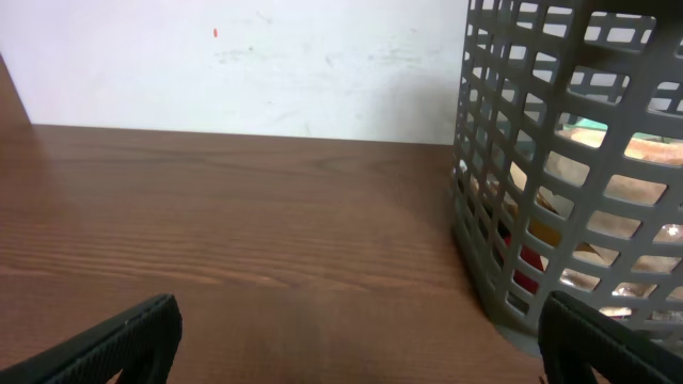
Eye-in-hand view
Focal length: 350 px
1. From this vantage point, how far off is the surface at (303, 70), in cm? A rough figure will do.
56
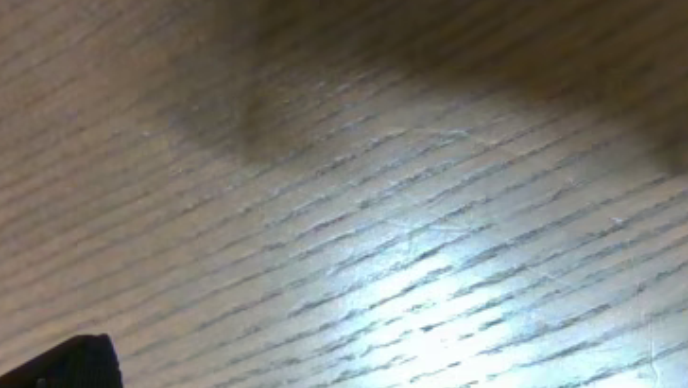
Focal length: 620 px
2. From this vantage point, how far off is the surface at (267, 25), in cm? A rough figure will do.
13
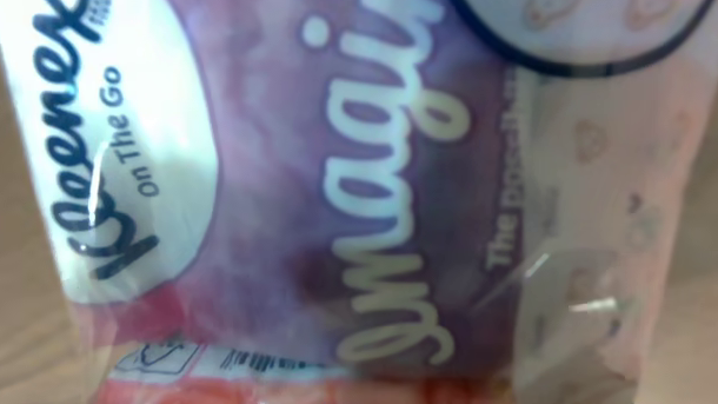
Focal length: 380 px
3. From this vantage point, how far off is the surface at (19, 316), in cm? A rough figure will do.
14
